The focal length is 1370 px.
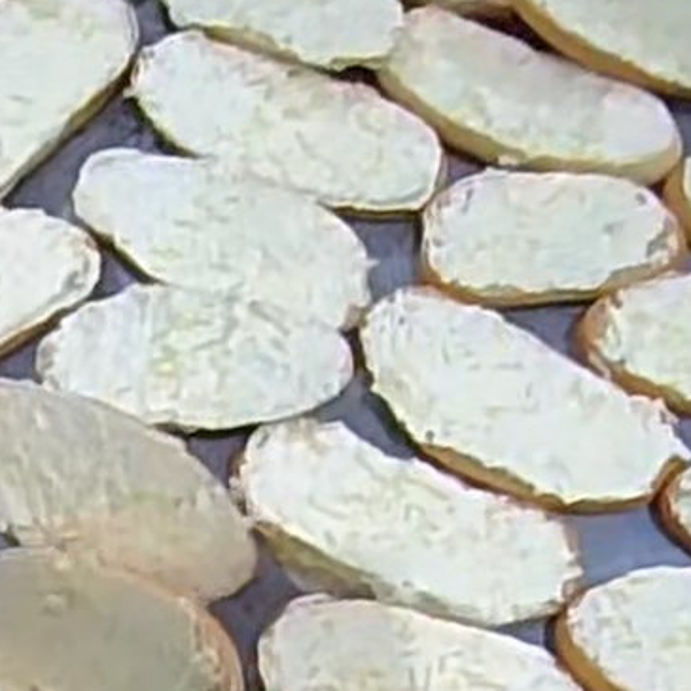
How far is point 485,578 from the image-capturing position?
1.225ft

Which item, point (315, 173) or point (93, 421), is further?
point (315, 173)

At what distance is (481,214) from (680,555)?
117 mm

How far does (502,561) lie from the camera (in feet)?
1.231

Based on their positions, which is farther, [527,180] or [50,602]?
[527,180]

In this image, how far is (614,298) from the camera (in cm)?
40.1

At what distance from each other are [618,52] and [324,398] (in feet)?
0.462

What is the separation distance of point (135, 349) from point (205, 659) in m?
0.096

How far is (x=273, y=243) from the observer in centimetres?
41.2

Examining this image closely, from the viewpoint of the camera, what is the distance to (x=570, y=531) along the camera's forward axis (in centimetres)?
37.7

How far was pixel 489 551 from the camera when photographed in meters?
0.376

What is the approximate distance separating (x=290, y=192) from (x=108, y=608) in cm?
13.6

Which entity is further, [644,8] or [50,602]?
[644,8]

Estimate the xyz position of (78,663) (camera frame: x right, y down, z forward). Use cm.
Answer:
(-7.0, 8.3, 35.9)

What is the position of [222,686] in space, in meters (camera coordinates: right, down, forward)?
(-0.031, 0.087, 0.347)

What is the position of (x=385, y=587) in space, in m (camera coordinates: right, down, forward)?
(0.011, 0.066, 0.373)

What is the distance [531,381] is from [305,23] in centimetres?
13.0

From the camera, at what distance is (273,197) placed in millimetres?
415

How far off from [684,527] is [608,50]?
0.481 ft

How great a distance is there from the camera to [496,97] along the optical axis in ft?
1.394

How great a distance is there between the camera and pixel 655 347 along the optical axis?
1.286 ft
